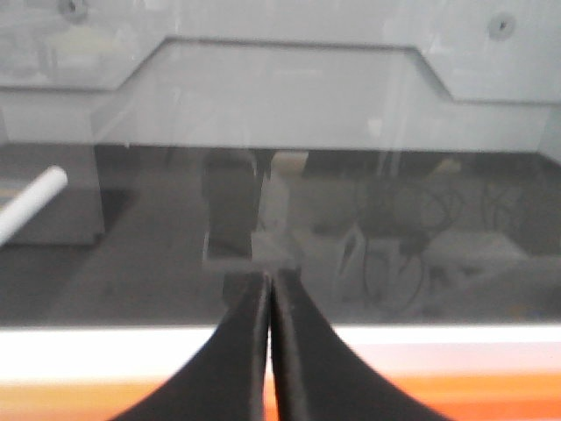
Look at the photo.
How far does the white tube lie from the point of view of this shot, in m? Round it. Leave out the unit.

0.63

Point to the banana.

Can't see any banana

Can you tell how far the point at x=291, y=399 is from the camera, in m? Round it. Leave out the unit.

0.07

Judge whether the point at x=479, y=287 lies more than 0.7 m away from the camera. True or false?

False

